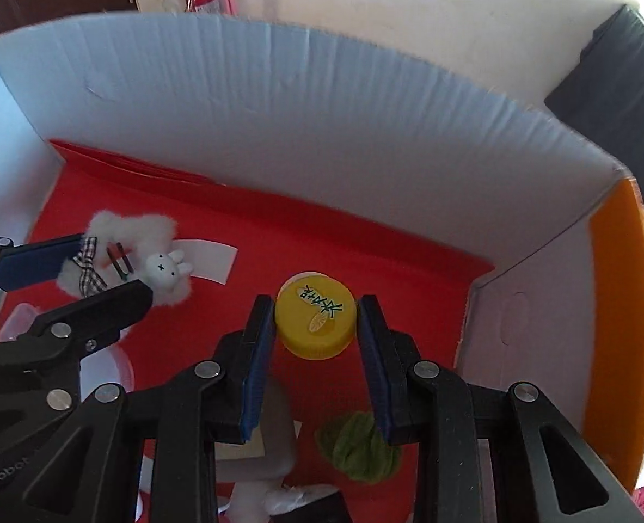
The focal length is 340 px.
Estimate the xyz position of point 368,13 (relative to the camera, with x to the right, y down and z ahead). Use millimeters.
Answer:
(150, -759, 823)

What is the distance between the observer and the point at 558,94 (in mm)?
796

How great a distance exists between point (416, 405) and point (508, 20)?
3.497 ft

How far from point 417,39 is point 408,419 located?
1.111 m

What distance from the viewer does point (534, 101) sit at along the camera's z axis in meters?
0.899

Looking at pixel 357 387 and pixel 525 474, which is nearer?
pixel 525 474

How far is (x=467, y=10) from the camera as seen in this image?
698mm

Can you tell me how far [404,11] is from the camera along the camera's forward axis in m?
0.778

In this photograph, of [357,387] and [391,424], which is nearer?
[391,424]

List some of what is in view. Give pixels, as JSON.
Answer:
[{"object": "round yellow lid", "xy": [315, 320]}]

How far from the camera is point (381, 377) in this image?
0.277 ft

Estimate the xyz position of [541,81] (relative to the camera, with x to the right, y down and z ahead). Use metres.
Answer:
(0.732, -0.563, 0.810)

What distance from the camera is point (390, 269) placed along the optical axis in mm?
180

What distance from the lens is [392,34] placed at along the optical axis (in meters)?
0.875

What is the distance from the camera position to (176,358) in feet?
0.499

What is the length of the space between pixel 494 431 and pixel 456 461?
25 mm
